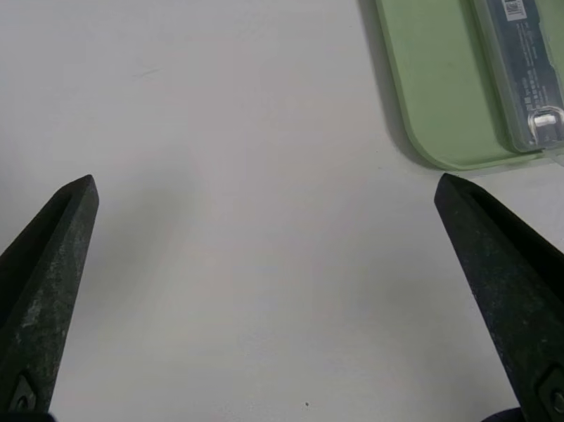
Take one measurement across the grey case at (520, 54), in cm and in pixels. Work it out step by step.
Physical size ≈ 3.6 cm
Opposite edges: (490, 63), (546, 47)
Size in the image = √((546 − 490)² + (63 − 47)²) = 58 px
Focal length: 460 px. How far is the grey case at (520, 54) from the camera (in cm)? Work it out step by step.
Distance from the camera = focal length × physical size ÷ size in the image = 460 × 3.6 ÷ 58 = 28.6 cm
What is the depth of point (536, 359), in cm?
8.2
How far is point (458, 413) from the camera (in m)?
0.264
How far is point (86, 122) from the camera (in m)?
0.275
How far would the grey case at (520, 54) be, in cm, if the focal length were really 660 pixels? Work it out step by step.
Distance from the camera = focal length × physical size ÷ size in the image = 660 × 3.6 ÷ 58 = 41.0 cm
